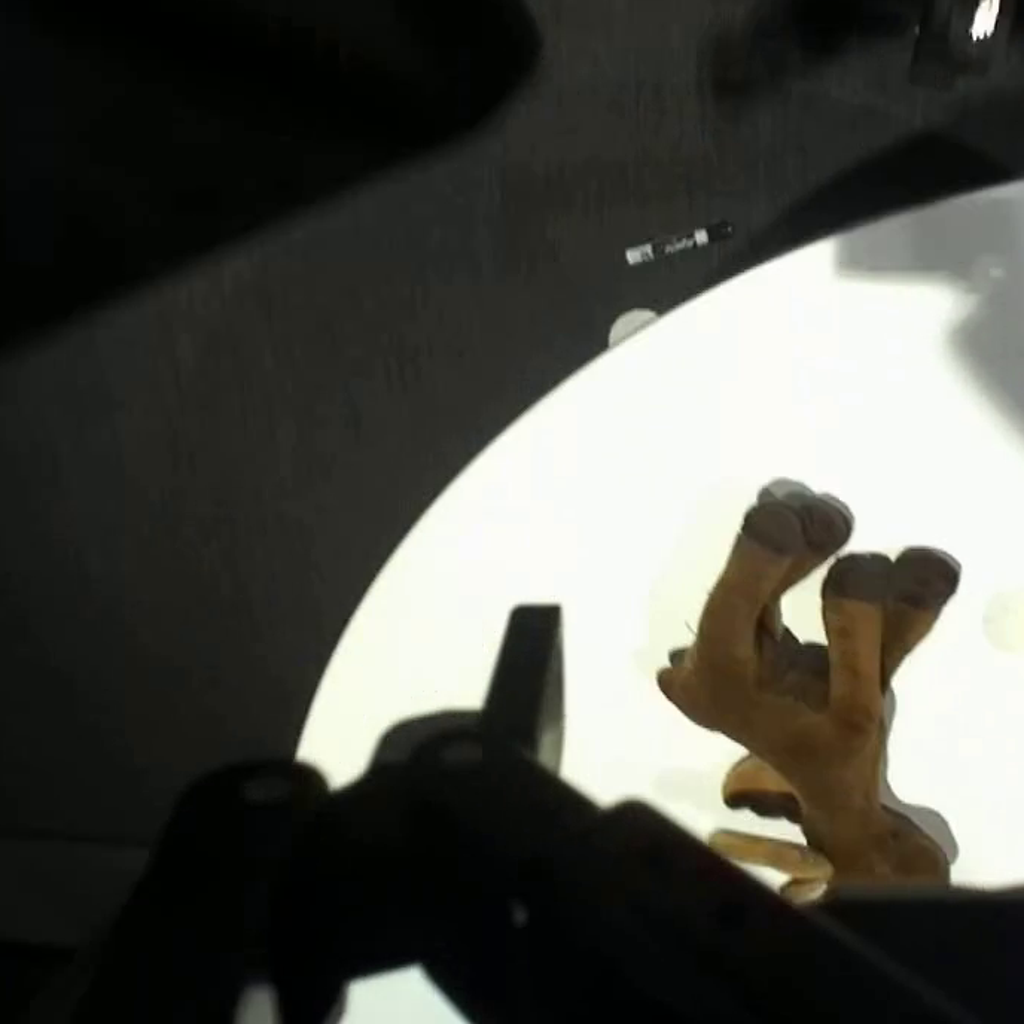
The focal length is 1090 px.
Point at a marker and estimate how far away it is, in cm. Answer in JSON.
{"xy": [679, 243], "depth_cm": 124.4}
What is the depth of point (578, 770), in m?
0.599
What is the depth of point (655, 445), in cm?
52.4
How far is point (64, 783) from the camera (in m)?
1.725
